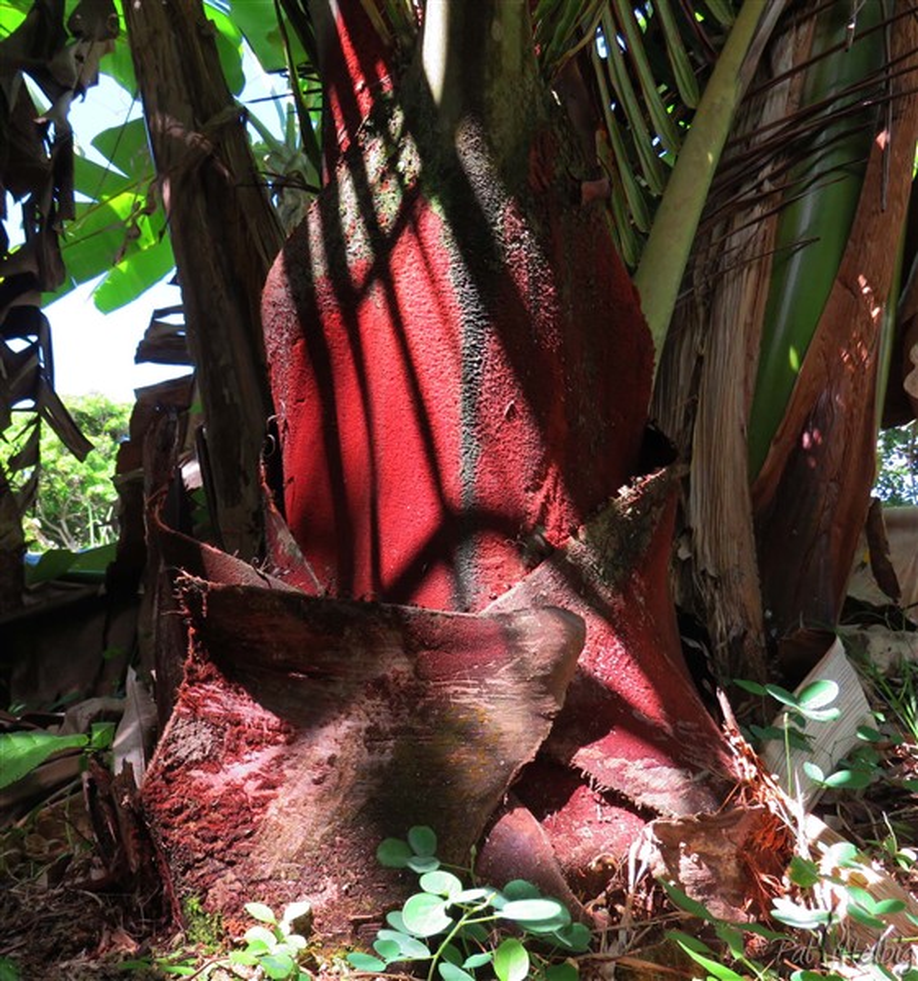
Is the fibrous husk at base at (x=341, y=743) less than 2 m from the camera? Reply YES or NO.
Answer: YES.
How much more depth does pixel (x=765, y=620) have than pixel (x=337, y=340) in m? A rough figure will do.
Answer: 0.4 m.
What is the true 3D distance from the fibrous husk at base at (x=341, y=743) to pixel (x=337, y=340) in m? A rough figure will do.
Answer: 0.3 m.
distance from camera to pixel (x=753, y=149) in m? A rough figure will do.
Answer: 1.7 m.
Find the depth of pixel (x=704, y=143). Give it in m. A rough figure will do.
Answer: 1.6 m.
